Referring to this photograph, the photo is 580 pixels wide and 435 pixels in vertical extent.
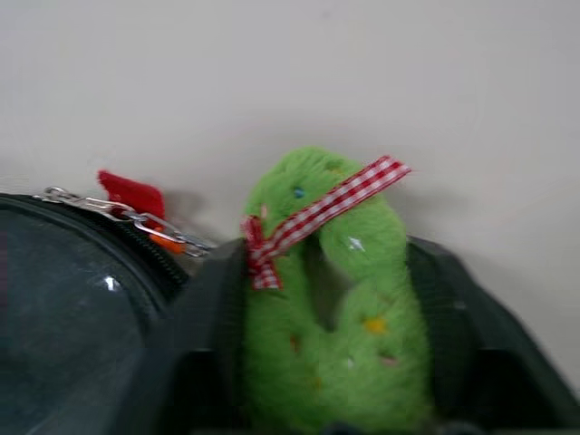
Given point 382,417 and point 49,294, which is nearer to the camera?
point 382,417

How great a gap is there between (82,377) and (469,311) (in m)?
0.097

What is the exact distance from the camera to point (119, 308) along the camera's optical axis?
0.314 ft

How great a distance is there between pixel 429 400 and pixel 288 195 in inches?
2.26

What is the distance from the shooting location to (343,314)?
0.086m

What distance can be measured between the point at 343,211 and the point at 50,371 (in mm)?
91

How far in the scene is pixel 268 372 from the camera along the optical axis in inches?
3.07

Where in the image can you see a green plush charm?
(326, 273)

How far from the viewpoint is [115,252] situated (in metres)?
0.097

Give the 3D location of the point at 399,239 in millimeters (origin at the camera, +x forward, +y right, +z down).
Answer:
(91, 29, 6)

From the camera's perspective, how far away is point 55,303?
3.93 inches

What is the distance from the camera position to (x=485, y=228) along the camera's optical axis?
4.10 inches

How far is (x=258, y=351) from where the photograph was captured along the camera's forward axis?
0.262 ft

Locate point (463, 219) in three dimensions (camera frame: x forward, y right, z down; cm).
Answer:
(10.6, 5.3, 0.1)

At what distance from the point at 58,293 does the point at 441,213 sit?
0.114 meters

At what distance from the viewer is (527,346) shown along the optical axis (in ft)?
0.214
